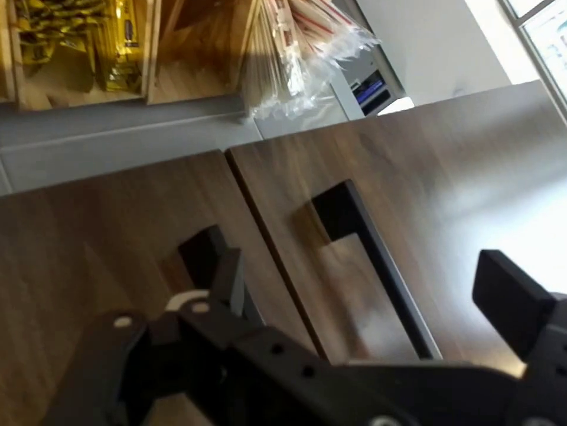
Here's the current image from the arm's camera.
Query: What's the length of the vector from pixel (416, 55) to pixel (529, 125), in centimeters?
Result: 202.9 centimeters
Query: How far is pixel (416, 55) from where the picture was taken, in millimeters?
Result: 2391 millimeters
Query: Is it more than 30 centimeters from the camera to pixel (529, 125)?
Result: yes
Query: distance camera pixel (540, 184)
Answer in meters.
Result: 0.507 meters
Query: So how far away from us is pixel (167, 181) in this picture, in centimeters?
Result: 24.1 centimeters
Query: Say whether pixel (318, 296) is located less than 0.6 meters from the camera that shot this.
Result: yes
